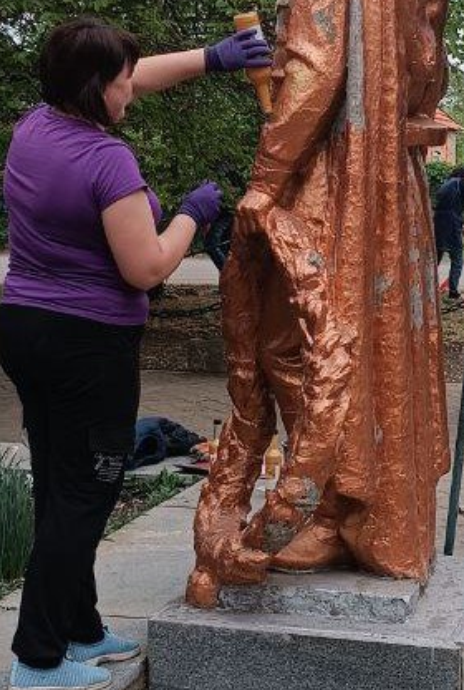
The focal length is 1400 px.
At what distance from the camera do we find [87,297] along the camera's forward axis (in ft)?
10.3

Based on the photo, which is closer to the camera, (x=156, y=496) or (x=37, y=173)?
(x=37, y=173)

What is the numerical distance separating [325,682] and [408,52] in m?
1.63

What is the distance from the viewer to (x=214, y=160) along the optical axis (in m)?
11.4

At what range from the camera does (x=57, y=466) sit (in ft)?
10.6

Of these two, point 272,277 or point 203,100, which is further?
point 203,100

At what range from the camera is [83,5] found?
10479 mm

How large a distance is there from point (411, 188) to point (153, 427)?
3566 millimetres

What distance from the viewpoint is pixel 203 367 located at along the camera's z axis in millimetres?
12429

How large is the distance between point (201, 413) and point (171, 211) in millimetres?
5097

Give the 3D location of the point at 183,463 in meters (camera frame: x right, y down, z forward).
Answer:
(-0.24, 0.57, 6.80)

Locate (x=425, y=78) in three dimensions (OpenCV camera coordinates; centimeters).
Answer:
(52, -72, 372)

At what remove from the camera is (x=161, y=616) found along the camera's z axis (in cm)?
349

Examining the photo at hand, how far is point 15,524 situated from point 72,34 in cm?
205

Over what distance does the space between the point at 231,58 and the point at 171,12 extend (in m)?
7.65

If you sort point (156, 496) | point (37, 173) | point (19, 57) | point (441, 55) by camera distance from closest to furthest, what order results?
point (37, 173) → point (441, 55) → point (156, 496) → point (19, 57)

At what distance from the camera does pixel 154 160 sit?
11.9 metres

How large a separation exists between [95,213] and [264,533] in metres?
1.00

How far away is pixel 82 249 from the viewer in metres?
3.16

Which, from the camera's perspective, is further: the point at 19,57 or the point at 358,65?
the point at 19,57

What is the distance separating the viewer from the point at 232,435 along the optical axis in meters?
3.78

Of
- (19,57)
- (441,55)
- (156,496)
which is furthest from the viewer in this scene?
(19,57)

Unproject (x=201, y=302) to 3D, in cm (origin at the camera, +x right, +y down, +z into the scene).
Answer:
(-40, -56, 1850)
